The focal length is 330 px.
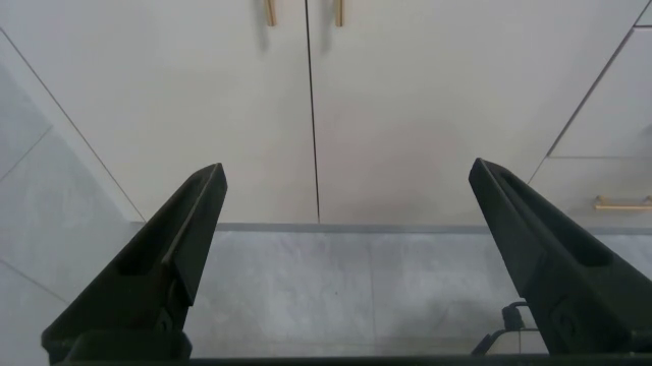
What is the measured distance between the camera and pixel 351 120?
48.8cm

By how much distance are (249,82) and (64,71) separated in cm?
24.9

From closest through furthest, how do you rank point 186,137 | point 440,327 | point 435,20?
point 435,20
point 186,137
point 440,327

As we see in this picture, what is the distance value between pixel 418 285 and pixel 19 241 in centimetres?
69.8

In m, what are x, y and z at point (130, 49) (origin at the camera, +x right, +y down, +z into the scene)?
(-0.244, -0.172, 0.413)

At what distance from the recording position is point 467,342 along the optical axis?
0.64m

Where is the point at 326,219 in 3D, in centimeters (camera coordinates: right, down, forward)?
(0.3, 6.7, 67.0)

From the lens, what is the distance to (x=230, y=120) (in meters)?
0.49

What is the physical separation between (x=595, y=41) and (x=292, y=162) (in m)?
0.43

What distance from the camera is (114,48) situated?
16.25 inches

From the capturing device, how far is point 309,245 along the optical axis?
77.1 centimetres

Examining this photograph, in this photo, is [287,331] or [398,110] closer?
[398,110]

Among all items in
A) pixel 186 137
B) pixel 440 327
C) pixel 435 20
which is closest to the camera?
pixel 435 20

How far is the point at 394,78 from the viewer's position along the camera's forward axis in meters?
0.44

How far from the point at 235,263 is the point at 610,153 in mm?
732

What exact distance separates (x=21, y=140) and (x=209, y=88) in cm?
28.3

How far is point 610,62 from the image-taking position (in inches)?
16.46

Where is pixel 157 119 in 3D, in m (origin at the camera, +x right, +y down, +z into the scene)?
(-0.251, -0.100, 0.495)

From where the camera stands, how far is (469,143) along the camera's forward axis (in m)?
0.52

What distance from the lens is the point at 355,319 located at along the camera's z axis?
671mm

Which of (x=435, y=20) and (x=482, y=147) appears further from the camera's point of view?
(x=482, y=147)

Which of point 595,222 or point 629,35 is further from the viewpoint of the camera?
point 595,222

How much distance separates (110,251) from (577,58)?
827 mm
